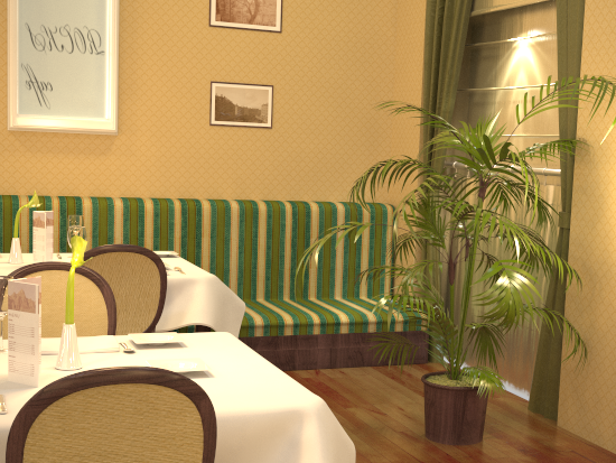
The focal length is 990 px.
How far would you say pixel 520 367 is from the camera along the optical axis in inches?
230

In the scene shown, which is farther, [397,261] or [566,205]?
[397,261]

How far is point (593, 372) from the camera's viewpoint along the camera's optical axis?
4867 millimetres

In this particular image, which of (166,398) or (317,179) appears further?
(317,179)

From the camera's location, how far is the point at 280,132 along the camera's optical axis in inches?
274

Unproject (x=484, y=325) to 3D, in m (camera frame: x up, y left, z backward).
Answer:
(-0.49, -0.92, -5.12)

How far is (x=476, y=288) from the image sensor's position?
20.9 feet

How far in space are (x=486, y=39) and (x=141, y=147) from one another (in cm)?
236

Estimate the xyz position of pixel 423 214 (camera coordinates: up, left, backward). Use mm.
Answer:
(82, -569, -4845)

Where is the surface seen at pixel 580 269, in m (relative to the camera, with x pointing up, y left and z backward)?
(-0.19, -1.39, -4.98)

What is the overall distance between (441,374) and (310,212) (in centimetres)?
217

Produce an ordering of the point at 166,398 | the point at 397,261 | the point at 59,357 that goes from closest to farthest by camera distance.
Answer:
the point at 166,398, the point at 59,357, the point at 397,261

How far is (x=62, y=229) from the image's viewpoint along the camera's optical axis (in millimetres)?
6369

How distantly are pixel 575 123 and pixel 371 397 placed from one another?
6.27 feet

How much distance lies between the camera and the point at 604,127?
4805 mm

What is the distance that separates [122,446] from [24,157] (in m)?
4.61

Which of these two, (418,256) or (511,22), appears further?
(418,256)

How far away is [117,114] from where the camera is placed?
6536 mm

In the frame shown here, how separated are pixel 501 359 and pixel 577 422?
110 centimetres

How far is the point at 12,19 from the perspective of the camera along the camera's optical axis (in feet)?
20.5

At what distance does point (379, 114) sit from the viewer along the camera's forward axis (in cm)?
719

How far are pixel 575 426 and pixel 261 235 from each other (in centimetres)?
265

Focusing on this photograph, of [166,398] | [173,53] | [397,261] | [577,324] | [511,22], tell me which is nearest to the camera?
[166,398]
